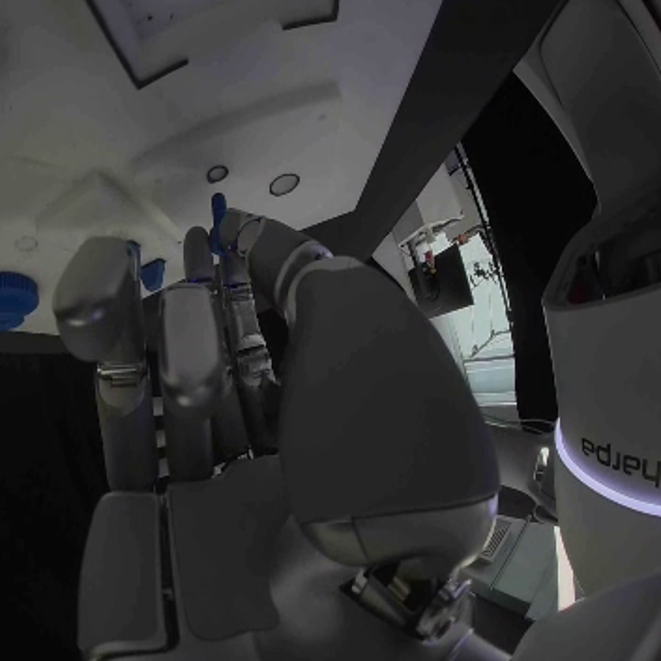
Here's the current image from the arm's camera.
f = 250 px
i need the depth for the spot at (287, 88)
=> roughly 0.095 meters
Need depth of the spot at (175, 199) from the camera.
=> roughly 0.122 meters
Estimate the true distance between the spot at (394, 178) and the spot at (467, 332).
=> roughly 4.001 meters
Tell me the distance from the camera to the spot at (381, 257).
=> roughly 1.582 meters
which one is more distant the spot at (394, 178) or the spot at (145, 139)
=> the spot at (394, 178)
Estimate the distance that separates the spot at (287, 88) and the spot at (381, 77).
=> roughly 0.055 meters
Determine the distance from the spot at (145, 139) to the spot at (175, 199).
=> roughly 0.044 meters
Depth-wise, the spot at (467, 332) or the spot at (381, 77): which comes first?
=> the spot at (381, 77)
